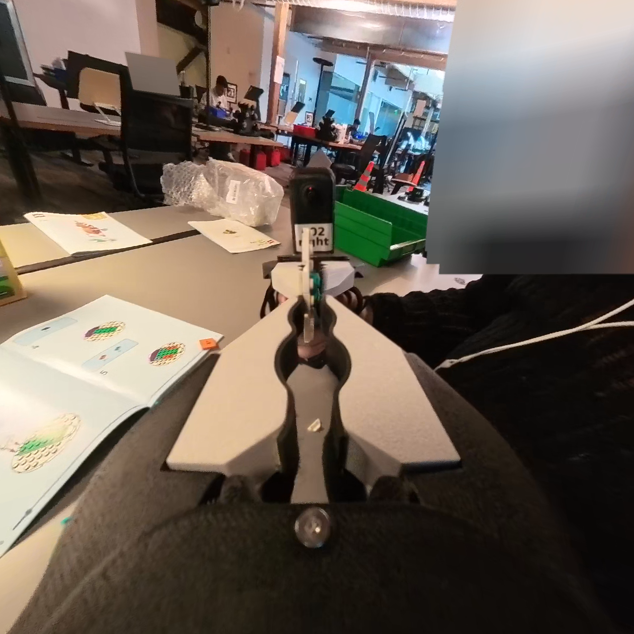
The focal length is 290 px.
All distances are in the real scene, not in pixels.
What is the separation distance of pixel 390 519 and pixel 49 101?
6295mm

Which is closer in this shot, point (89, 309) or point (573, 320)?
point (573, 320)

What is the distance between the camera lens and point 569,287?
191mm

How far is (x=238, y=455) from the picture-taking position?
2.52 inches

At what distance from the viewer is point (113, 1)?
515.4cm

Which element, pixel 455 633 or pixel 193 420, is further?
pixel 193 420

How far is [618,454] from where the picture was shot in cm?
12.3

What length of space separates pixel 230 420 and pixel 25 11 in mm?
7524

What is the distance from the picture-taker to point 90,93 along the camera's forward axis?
206.0cm

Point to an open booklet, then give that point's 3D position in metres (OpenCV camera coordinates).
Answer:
(81, 360), at (-0.235, 0.045, 0.290)

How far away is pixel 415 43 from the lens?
5010mm

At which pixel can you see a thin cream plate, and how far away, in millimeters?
(306, 281), 154 millimeters

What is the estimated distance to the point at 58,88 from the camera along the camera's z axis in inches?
123.68

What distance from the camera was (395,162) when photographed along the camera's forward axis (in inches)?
184.37

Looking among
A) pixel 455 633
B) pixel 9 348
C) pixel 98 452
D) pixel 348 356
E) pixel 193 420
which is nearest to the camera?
pixel 455 633

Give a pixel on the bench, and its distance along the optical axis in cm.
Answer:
(179, 277), 46.7 cm

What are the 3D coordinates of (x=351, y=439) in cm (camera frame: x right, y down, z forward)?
(0.8, 3.0, 6.8)

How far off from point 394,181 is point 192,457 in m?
4.011

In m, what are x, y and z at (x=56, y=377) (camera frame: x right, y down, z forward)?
(-0.230, 0.055, 0.257)

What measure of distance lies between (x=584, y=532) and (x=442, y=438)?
11.2 centimetres
